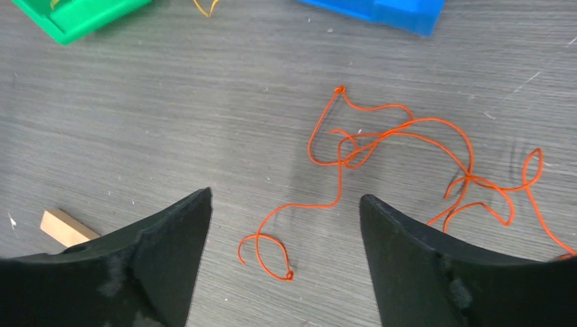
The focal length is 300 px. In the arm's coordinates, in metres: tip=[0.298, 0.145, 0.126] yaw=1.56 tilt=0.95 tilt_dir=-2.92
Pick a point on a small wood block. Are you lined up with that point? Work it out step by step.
Small wood block: at (60, 226)
Where the gripper would land if it went straight down: (326, 187)
Error right in the image: about -0.303 m
Error up in the image: about -0.048 m
Image right, in the arm's axes = (cos(yaw), sin(yaw)) = (cos(1.56), sin(1.56)) = (0.011, 1.000)
Image up, in the arm's axes = (-sin(yaw), cos(yaw)) = (-1.000, 0.011)
Move = error right * image right + error up * image up = -0.303 * (0.011, 1.000) + (-0.048) * (-1.000, 0.011) = (0.045, -0.304) m
Goal = tip + move = (0.298, 0.145) + (0.045, -0.304) = (0.343, -0.159) m
Length of the move = sqrt(0.045^2 + (-0.304)^2) = 0.307 m
Lined up (within 0.02 m)? 0.307 >= 0.02, so no
